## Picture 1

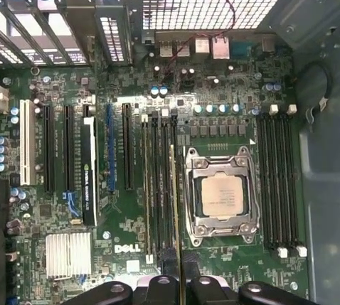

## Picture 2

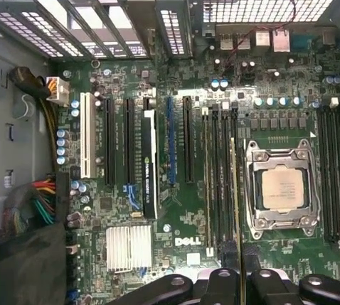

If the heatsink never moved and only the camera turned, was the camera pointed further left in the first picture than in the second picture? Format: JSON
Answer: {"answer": "no"}
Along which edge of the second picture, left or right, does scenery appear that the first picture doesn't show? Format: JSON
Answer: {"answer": "left"}
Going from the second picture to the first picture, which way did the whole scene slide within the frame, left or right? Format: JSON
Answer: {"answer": "left"}
